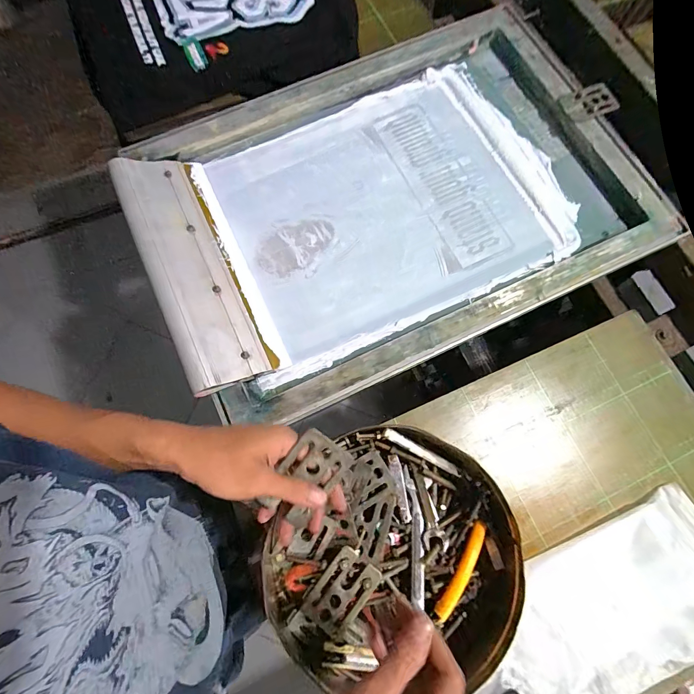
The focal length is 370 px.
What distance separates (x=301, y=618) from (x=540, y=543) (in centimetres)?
29.4

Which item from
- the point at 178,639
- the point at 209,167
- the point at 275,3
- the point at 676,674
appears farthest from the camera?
the point at 275,3

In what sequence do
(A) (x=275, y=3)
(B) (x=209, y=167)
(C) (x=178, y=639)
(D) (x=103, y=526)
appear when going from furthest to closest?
(A) (x=275, y=3) → (B) (x=209, y=167) → (C) (x=178, y=639) → (D) (x=103, y=526)

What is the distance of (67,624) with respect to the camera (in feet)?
0.624

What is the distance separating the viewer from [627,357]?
0.525 meters

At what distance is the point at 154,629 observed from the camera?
0.876 feet

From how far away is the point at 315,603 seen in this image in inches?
14.75

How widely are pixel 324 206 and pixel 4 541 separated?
0.511 metres

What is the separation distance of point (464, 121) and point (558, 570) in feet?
2.122

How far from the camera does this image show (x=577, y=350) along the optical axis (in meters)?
0.525

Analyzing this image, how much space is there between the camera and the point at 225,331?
1.514 ft

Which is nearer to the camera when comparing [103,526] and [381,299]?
[103,526]

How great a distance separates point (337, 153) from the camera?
0.584 meters

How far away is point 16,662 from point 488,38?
0.887m

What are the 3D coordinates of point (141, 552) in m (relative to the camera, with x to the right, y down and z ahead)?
(-0.160, 0.160, 0.277)

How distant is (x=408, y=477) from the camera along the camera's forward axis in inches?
17.41

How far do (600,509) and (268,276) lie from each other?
53.0cm

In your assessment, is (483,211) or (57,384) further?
(483,211)

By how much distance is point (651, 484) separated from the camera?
0.473 meters

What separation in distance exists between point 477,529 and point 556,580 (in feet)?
0.403

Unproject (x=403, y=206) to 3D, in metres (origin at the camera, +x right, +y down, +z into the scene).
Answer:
(0.084, -0.209, 0.562)

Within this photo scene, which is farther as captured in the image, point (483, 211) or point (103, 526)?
point (483, 211)

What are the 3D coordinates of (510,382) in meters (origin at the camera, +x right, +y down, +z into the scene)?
(0.222, 0.049, 0.504)
